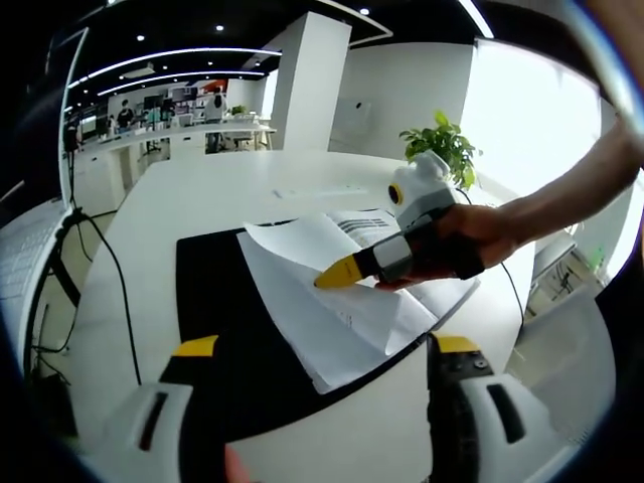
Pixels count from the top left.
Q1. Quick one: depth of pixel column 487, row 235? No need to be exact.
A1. approx. 17 cm

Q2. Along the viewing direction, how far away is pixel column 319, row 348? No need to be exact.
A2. approx. 20 cm

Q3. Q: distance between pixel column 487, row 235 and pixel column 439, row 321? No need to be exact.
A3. approx. 15 cm

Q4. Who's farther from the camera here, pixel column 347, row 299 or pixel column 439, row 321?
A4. pixel column 439, row 321

